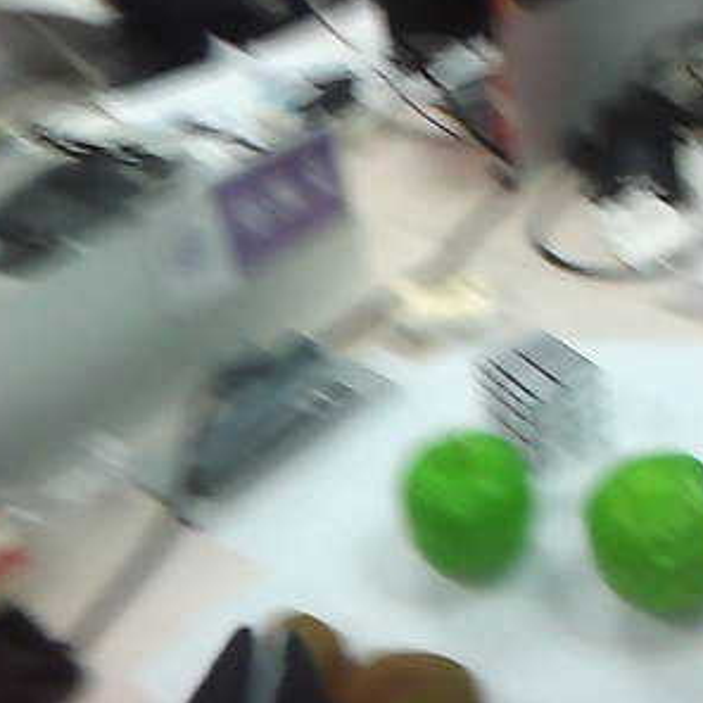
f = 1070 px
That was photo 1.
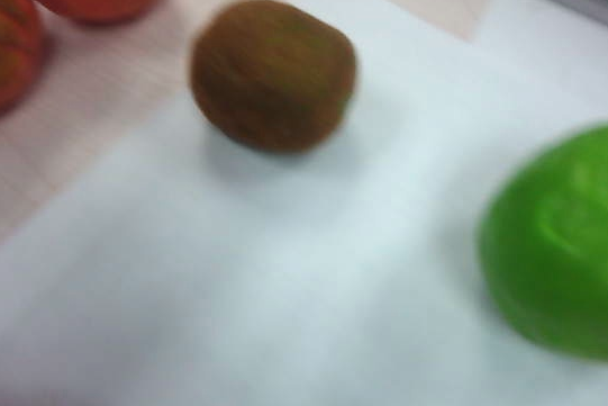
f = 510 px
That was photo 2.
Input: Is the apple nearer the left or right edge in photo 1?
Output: right
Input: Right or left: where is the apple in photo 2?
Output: right
